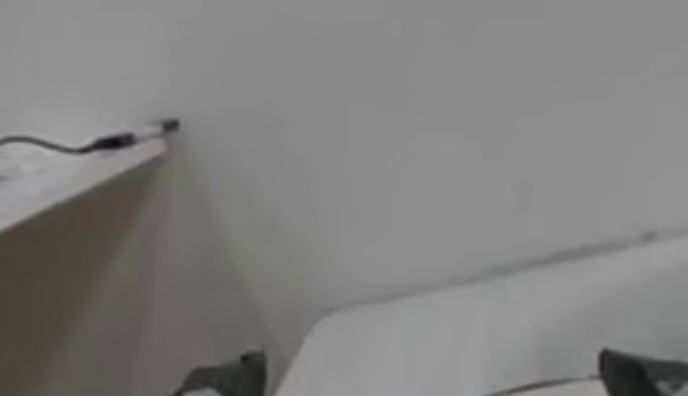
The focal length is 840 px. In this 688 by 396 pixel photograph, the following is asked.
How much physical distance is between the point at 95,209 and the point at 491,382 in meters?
0.456

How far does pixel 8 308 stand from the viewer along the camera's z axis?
34.87 inches

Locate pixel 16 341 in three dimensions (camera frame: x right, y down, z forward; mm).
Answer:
(-340, 149, 891)

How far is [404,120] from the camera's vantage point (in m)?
0.774

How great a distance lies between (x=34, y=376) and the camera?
2.946 feet

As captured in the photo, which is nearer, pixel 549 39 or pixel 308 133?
pixel 549 39

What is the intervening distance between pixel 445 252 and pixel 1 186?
397mm

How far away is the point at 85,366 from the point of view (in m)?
0.886

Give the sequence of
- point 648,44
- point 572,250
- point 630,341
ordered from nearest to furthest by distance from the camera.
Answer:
point 630,341 < point 648,44 < point 572,250

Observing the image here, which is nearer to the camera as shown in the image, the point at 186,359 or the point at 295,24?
the point at 295,24

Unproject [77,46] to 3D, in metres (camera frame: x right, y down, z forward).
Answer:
(-0.255, -0.145, 0.812)

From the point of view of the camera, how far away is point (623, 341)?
572 millimetres

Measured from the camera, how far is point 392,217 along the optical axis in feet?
2.614

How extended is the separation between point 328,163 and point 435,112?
11.2cm

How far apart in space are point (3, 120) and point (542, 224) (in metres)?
0.536

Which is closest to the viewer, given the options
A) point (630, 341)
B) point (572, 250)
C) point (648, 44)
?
point (630, 341)

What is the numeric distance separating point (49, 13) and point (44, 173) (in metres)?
0.186

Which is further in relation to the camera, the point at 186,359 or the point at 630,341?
the point at 186,359

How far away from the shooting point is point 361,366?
655 millimetres

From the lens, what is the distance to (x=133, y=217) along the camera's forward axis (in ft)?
2.756

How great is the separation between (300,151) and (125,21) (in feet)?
0.676

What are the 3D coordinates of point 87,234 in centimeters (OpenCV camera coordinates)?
(-25.6, 3.6, 85.2)

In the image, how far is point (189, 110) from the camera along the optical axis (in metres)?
0.807
